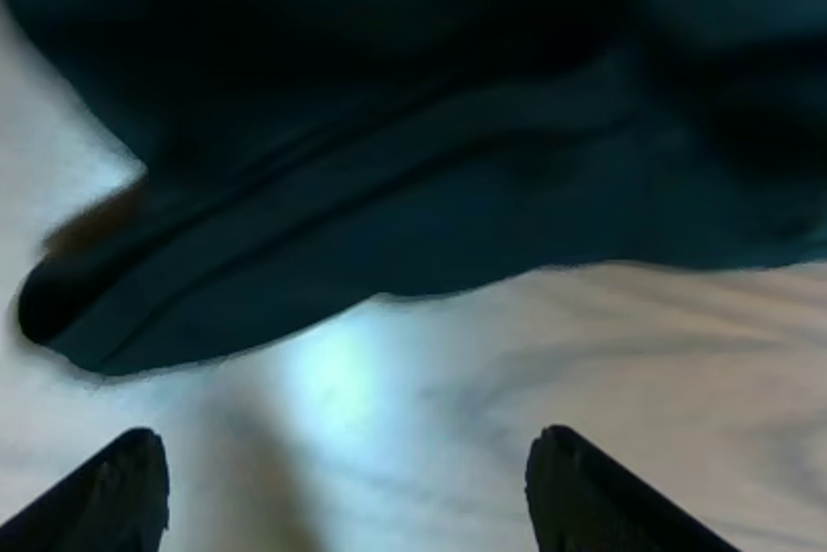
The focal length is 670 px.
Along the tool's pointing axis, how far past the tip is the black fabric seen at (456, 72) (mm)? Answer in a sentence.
Counting only the direction the gripper points, the black fabric seen at (456, 72) is ahead of the jaw tips by 81 millimetres.
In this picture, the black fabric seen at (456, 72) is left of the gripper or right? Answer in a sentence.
In this image, the black fabric seen at (456, 72) sits on the gripper's right.
